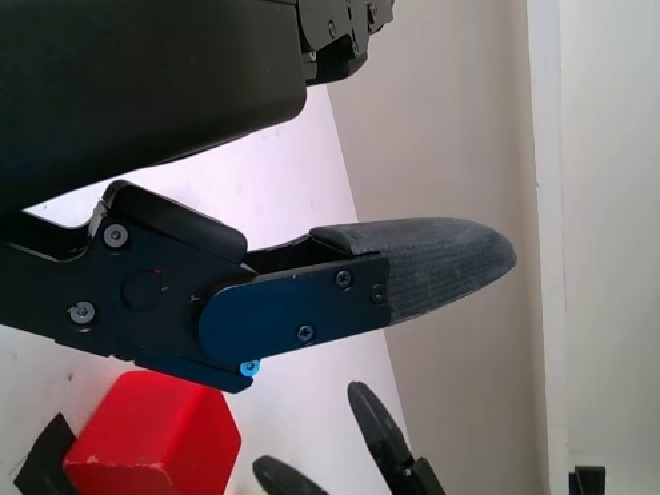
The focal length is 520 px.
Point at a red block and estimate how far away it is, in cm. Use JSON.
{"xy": [151, 459], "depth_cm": 16.9}
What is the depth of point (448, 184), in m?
0.520
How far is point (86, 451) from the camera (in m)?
0.183
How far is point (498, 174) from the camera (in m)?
0.500
